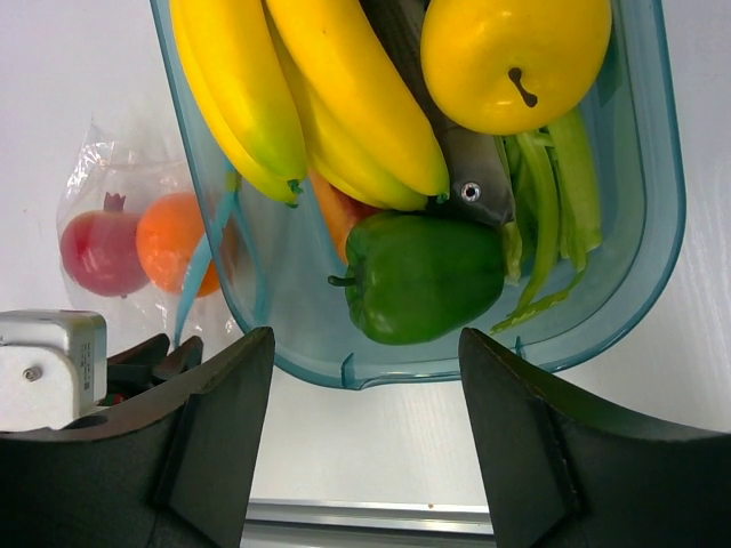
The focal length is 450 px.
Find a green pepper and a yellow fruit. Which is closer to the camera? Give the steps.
Green pepper: pixel (425, 274), depth ≈ 23.2 cm
Yellow fruit: pixel (508, 65), depth ≈ 18.5 cm
Comparison: 18.5 < 23.2
Answer: yellow fruit
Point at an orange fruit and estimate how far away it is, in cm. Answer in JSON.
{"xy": [171, 228], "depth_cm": 33.1}
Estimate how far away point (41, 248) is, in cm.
49.7
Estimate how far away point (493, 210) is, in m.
0.239
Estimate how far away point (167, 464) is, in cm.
7.1
